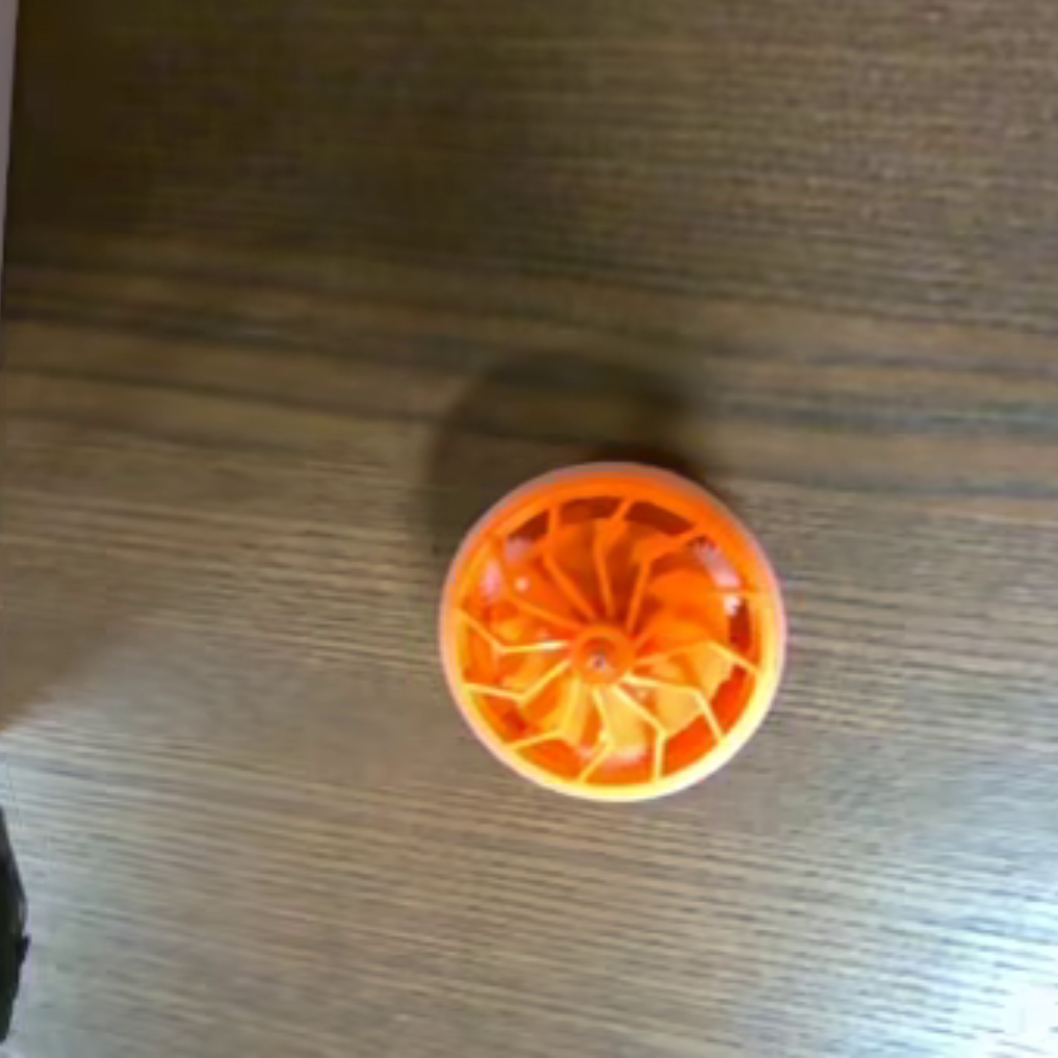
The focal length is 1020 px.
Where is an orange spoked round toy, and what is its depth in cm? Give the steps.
Pixel: (613, 594)
Edges: (489, 511), (732, 754)
Size in pixels = sqrt((732 - 489)^2 + (754 - 511)^2) = 344 px
True size: about 5.1 cm
Distance from the camera = focal length * true size / size in pixels = 1020 * 5.1 / 344 = 15.1 cm
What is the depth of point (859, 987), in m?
0.174
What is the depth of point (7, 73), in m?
0.188
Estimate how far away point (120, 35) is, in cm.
18.5
